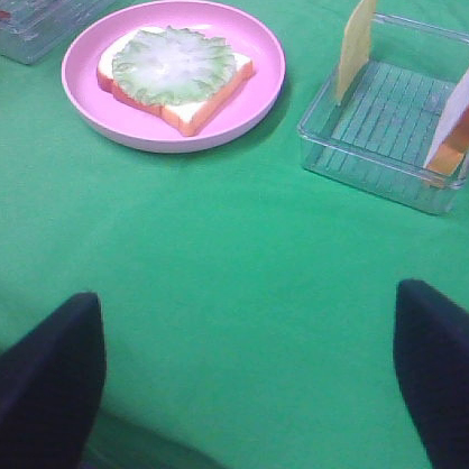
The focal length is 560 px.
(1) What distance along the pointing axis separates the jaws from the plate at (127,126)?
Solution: Approx. 38.3cm
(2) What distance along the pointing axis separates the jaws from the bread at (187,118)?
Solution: Approx. 36.9cm
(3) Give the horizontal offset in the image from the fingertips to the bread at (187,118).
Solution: Left by 3.9cm
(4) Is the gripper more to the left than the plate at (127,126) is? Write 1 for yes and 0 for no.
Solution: 0
